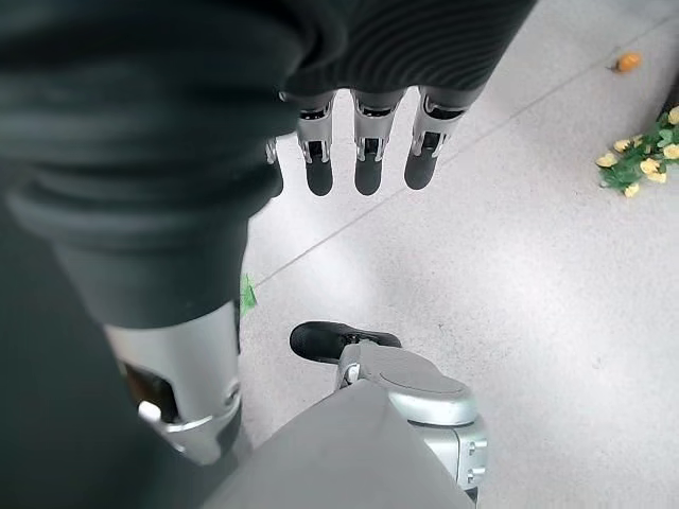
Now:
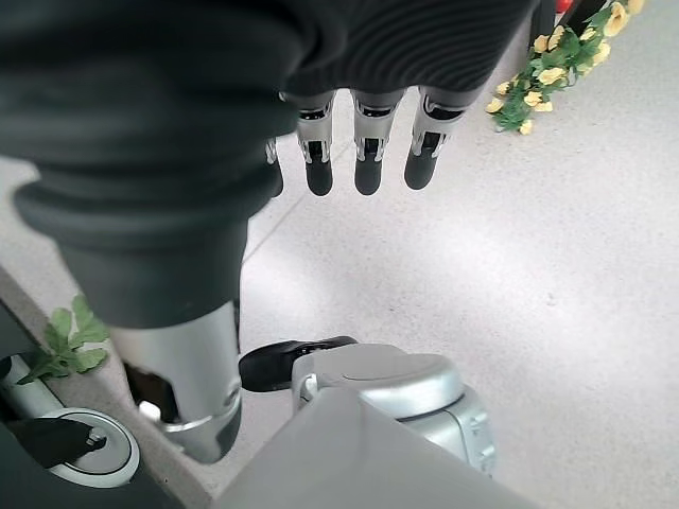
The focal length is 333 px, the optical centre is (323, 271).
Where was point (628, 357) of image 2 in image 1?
[651, 438]
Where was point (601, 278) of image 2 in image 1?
[653, 358]
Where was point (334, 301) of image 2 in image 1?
[390, 302]
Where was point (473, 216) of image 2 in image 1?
[548, 262]
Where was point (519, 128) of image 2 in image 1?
[624, 189]
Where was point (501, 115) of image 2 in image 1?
[610, 171]
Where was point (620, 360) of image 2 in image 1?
[643, 437]
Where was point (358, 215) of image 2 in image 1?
[435, 229]
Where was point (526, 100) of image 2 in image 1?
[642, 165]
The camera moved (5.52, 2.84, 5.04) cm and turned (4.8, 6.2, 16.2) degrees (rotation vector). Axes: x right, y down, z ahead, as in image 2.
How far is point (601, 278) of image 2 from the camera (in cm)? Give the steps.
Same point in image 1: (653, 358)
Lens distortion: small
With the camera's turn undone = (653, 358) rotated by (-4.8, -6.2, -16.2) degrees = (606, 294)
Shift in y = 294 − 278 = 16 px
Pixels from centre = 294 − 271 = 23 px
Depth = (focal length × move down − pixels from centre × move ahead) ÷ shift = (333 × 2.84 − 23 × 5.04) ÷ 16 = (945.72 − 115.92) ÷ 16 = 829.8 ÷ 16 = 51.9 cm
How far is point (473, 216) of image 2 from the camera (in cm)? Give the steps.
Same point in image 1: (548, 262)
Lens distortion: small
With the camera's turn undone = (548, 262) rotated by (-4.8, -6.2, -16.2) degrees = (492, 236)
Shift in y = 236 − 216 = 20 px
Pixels from centre = 236 − 271 = -35 px
Depth = (focal length × move down − pixels from centre × move ahead) ÷ shift = (333 × 2.84 − (-35) × 5.04) ÷ 20 = (945.72 − (-176.4)) ÷ 20 = 1122.12 ÷ 20 = 56.1 cm
